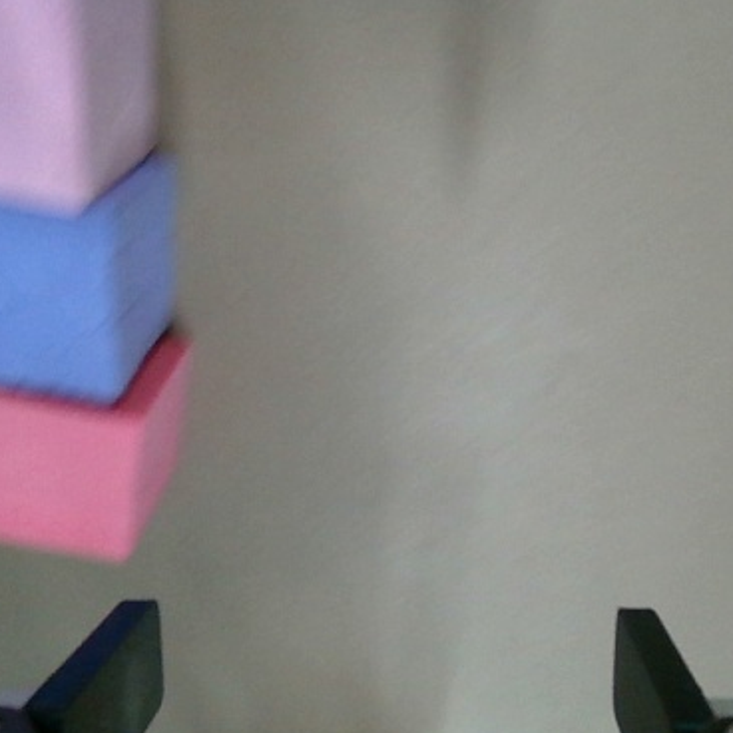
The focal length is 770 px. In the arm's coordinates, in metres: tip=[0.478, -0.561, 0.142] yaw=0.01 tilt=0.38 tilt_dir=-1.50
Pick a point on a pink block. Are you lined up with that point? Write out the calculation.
Pink block: pixel (44, 475)
Spot straight below the gripper: (400, 343)
Gap right in the picture ~ -0.117 m
Gap up in the picture ~ -0.016 m
Picture right, in the arm's axes = (cos(yaw), sin(yaw)) = (cos(0.01), sin(0.01)) = (1.000, 0.010)
Picture up, in the arm's axes = (-sin(yaw), cos(yaw)) = (-0.010, 1.000)
Move = gap right * picture right + gap up * picture up = -0.117 * (1.000, 0.010) + (-0.016) * (-0.010, 1.000) = (-0.117, -0.017) m
Goal = tip + move = (0.478, -0.561) + (-0.117, -0.017) = (0.361, -0.578) m
Length of the move = sqrt((-0.117)**2 + (-0.017)**2) = 0.118 m
Lined up (within 0.02 m)? 0.118 >= 0.02, so no
